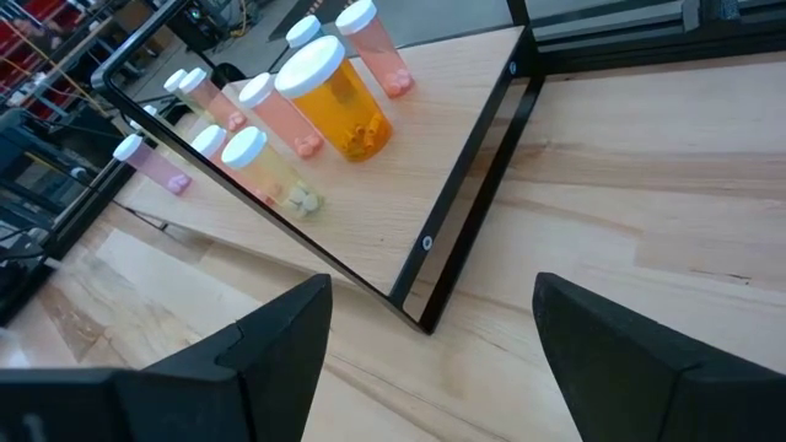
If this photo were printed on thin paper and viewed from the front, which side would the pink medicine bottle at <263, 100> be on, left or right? left
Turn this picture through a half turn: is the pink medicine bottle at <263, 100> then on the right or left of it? right
